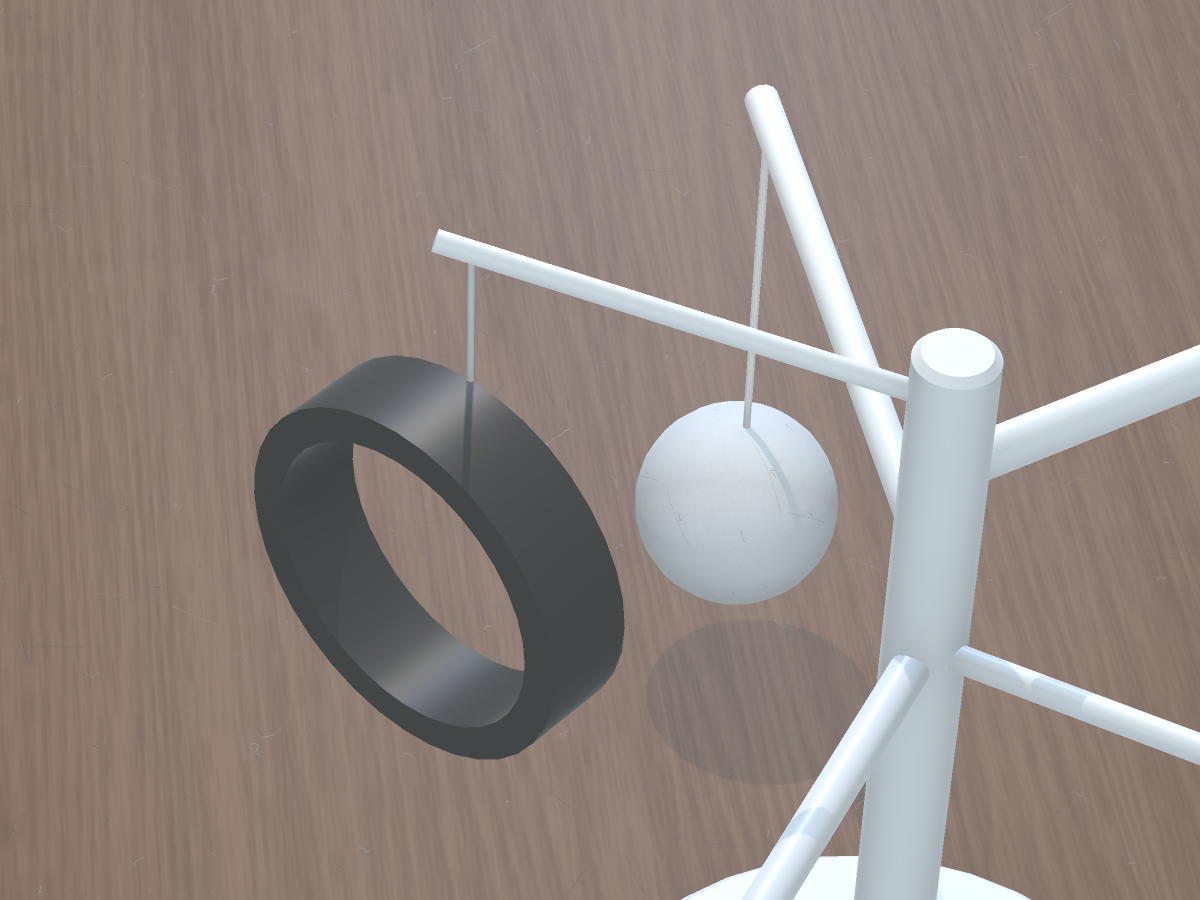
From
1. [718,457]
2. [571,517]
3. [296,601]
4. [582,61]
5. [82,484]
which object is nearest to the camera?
[571,517]

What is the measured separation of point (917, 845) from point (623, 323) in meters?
0.348

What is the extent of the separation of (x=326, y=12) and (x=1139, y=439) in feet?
1.098

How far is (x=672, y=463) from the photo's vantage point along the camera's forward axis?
44.95 inches

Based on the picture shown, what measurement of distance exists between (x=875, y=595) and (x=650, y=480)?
11.0cm

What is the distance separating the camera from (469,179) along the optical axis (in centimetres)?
136.6

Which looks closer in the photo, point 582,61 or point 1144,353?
point 1144,353

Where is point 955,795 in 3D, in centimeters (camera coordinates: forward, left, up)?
(116.9, -10.0, -9.7)

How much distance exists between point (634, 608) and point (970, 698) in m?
0.102

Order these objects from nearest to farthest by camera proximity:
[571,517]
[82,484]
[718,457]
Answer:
[571,517] < [718,457] < [82,484]

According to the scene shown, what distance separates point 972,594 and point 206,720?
0.306 meters

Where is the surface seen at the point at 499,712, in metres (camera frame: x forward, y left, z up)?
(0.958, 0.023, -0.060)

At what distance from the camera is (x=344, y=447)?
3.193ft

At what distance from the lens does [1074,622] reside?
4.007ft

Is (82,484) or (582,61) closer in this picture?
(82,484)

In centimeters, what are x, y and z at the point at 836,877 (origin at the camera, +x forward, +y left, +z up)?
(112.6, -6.4, -11.6)

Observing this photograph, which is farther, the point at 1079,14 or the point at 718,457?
the point at 1079,14

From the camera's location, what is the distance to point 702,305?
1322 mm

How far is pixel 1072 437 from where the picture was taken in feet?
3.082

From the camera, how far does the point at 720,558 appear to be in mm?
1137

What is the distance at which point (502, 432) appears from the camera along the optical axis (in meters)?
0.920

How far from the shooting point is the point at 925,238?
1350mm

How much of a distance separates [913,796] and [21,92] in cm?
52.5
